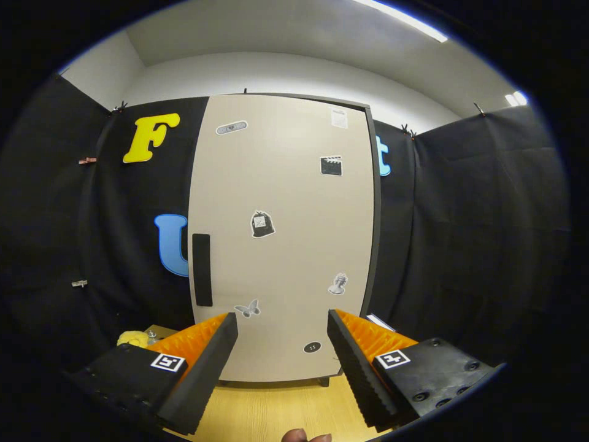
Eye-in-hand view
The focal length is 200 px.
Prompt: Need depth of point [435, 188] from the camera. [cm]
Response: Point [435, 188] sits about 90.4 centimetres away.

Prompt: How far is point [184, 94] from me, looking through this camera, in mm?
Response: 748 millimetres from the camera.

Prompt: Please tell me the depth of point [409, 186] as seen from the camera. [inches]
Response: It's 40.6 inches away.

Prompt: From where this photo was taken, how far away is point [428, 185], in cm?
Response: Roughly 95.1 centimetres from the viewpoint.

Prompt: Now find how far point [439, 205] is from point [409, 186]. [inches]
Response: Approximately 9.0 inches.

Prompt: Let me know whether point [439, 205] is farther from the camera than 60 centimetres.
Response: yes

